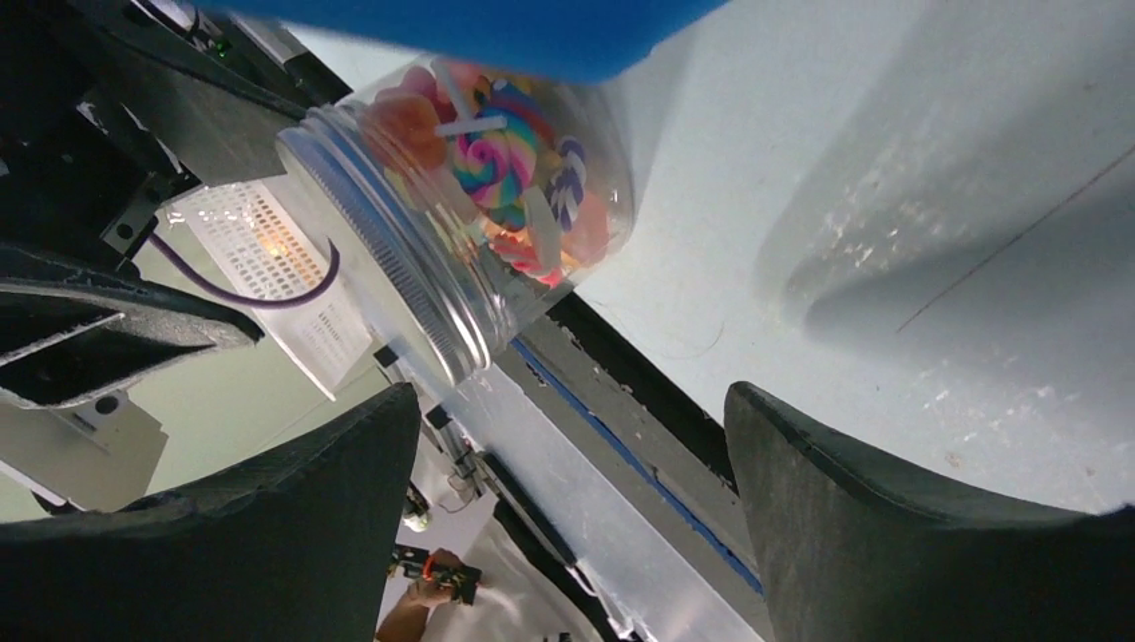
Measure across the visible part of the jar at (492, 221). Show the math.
Physical size ≈ 7.3 cm
Edge pixels: (391, 74), (550, 304)
Apparent size = √((550 - 391)² + (304 - 74)²) = 280 px
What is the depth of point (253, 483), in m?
0.083
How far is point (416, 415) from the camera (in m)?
0.147
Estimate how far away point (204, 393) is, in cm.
151.2
